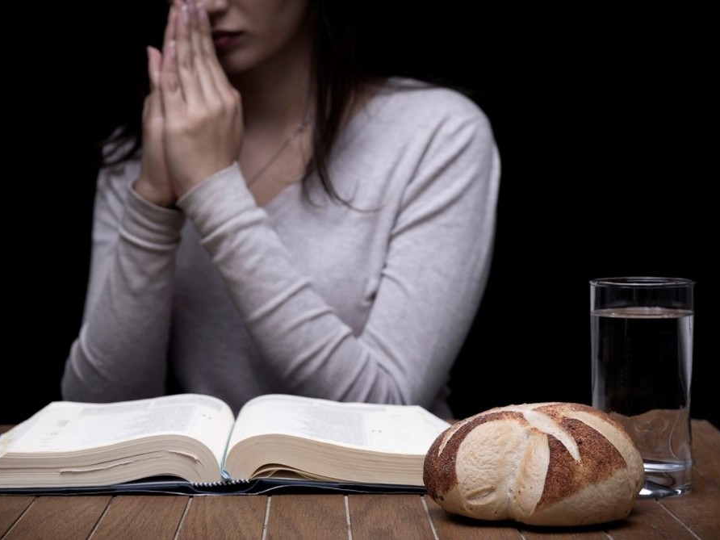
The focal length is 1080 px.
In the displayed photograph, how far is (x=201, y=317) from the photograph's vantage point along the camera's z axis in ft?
5.31

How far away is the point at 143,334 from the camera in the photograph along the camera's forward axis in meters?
1.50

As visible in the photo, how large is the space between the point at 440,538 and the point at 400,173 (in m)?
0.84

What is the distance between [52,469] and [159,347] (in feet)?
1.99

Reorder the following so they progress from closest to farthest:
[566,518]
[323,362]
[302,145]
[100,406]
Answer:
1. [566,518]
2. [100,406]
3. [323,362]
4. [302,145]

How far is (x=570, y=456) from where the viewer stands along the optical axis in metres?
0.80

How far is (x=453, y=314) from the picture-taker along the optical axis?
4.83 feet

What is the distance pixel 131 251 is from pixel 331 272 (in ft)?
0.95

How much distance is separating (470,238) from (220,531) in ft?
2.57

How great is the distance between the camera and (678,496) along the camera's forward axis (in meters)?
0.91

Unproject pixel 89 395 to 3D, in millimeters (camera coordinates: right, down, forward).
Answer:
(-397, 183, 1578)

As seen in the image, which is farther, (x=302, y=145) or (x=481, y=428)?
(x=302, y=145)

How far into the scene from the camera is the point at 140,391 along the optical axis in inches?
62.0

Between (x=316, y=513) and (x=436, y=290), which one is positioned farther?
(x=436, y=290)

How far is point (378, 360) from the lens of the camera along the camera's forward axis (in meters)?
1.43

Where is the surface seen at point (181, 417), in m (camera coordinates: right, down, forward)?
(-0.17, 0.14, 1.01)

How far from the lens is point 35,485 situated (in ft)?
3.04

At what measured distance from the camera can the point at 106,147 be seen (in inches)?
70.2

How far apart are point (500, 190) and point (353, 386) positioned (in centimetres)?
81

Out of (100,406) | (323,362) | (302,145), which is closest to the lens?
(100,406)

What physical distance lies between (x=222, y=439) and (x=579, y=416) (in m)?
0.33

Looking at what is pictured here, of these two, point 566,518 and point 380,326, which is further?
point 380,326

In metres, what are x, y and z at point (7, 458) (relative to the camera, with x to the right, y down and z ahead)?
(-0.30, 0.16, 0.93)
